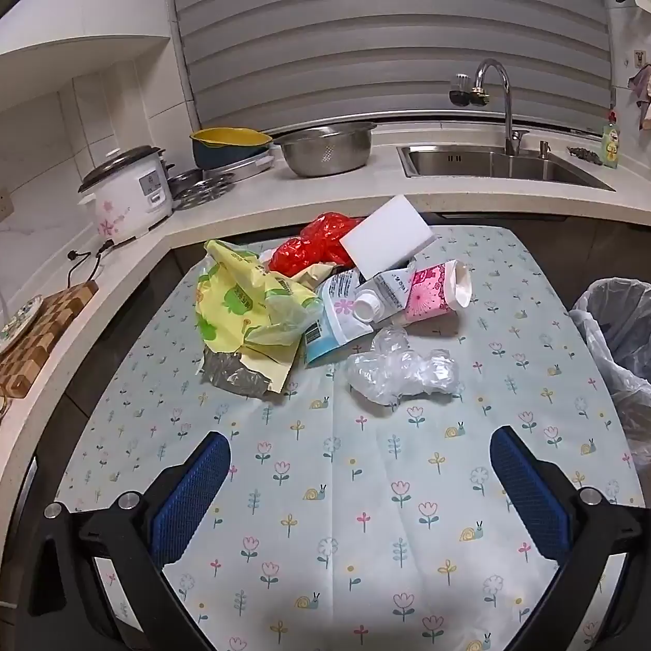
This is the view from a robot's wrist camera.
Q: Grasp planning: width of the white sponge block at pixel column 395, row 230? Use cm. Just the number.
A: 9.8
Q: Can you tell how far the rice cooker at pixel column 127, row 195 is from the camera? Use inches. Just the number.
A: 22.6
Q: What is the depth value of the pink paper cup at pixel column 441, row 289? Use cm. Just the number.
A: 33.0
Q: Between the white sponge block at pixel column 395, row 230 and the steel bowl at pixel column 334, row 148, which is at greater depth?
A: steel bowl
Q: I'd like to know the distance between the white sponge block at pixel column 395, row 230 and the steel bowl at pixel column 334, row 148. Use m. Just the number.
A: 0.453
